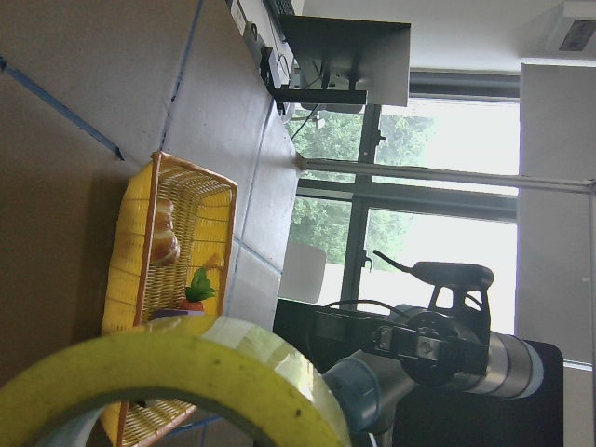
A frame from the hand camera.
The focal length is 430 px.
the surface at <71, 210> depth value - 0.560 m.
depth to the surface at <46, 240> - 0.528 m.
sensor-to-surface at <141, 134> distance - 0.680 m.
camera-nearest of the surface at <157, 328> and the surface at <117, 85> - The surface at <157, 328>.
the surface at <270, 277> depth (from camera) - 1.299 m.
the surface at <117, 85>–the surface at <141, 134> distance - 0.085 m.
